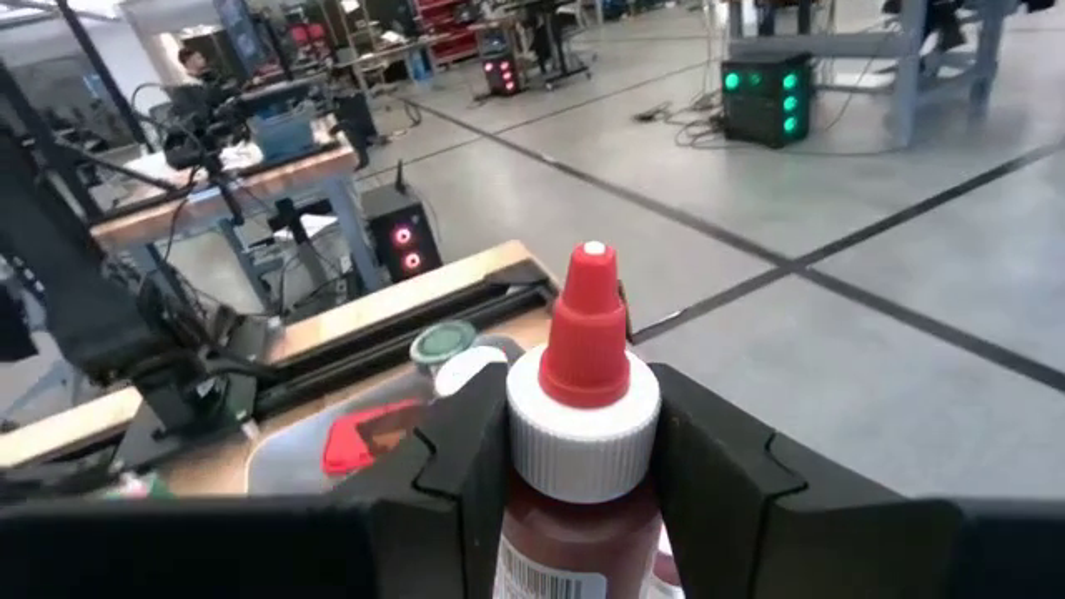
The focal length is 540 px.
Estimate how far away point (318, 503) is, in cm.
3.6
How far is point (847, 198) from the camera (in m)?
2.424
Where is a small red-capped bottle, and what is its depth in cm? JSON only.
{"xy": [583, 521], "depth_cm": 9.0}
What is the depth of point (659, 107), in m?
4.527
